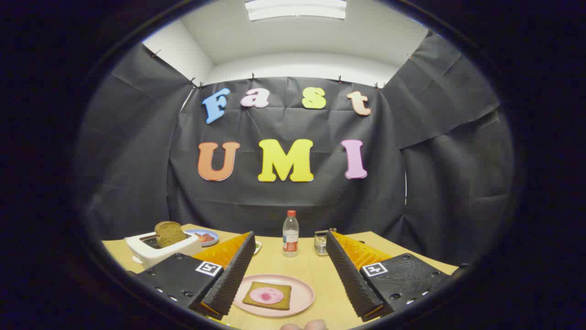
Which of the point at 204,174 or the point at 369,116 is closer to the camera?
the point at 204,174

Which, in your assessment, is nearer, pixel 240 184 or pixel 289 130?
pixel 240 184

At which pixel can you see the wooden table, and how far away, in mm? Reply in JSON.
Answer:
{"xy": [321, 266], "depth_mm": 407}

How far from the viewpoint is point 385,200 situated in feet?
3.033

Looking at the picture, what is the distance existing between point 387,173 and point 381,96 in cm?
85.9

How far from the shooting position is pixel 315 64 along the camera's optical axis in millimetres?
1240

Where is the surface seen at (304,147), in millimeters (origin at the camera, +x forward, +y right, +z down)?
(990, 46, -155)

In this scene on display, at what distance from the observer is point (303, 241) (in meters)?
0.666

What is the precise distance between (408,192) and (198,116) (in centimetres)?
181.4

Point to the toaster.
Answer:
(170, 252)

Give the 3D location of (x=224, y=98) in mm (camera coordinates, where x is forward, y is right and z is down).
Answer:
(1001, -613, -663)

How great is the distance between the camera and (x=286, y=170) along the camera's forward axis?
95.1 centimetres

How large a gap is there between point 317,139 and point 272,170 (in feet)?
1.297

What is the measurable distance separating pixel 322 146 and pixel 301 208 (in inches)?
19.47

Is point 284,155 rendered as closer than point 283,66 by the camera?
Yes

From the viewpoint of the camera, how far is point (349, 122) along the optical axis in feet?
3.399

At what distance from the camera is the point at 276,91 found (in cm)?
105.4

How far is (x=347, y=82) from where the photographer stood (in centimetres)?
112.1

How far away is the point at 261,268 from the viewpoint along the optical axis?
0.376 m
